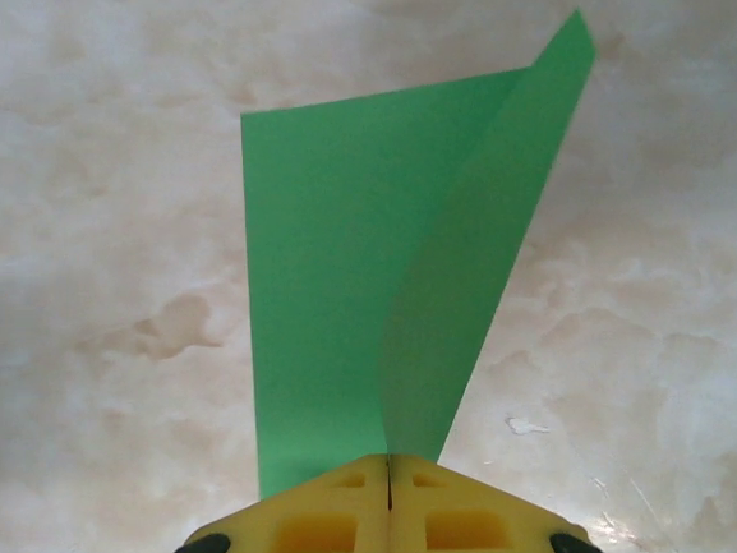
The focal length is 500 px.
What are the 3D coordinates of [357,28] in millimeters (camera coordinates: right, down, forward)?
(-5, -106, 217)

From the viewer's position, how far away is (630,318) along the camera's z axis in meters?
0.192

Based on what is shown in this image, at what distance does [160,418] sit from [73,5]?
8.01 inches

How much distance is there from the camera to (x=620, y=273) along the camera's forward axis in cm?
19.3

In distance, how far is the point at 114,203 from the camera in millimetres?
244

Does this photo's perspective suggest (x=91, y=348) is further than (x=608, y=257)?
Yes

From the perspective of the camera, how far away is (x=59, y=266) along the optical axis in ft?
0.824

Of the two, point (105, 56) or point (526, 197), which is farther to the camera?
point (105, 56)

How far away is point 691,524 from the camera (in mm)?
186

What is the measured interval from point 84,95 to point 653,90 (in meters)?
0.254

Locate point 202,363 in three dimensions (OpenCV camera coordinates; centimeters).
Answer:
(-7.7, 4.0, 23.4)

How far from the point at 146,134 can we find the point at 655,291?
0.233m

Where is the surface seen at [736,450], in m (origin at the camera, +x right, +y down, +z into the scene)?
(0.140, 0.066, 0.183)

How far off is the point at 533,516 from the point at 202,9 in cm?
24.8

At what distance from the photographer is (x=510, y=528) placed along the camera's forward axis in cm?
6.4

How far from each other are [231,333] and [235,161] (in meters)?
0.078

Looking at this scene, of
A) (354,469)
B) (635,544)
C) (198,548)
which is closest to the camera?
(198,548)

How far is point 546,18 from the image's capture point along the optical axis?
0.655 ft

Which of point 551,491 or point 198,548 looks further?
point 551,491

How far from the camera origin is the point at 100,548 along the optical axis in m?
0.246

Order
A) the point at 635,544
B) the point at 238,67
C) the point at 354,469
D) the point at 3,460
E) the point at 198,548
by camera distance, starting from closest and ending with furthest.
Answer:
1. the point at 198,548
2. the point at 354,469
3. the point at 635,544
4. the point at 238,67
5. the point at 3,460

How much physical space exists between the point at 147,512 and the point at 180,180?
160mm

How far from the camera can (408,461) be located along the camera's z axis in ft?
0.278
